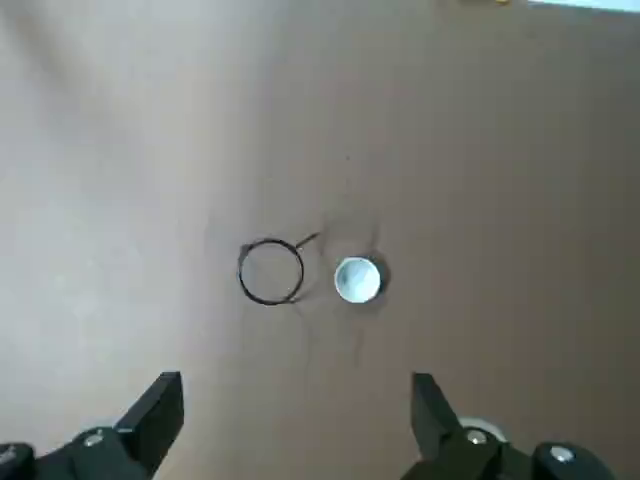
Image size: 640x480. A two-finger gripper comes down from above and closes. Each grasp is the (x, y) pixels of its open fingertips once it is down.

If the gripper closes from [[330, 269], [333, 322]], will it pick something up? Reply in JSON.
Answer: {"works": false, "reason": "slips"}

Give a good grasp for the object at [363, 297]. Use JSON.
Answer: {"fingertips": [[331, 292], [382, 265]]}

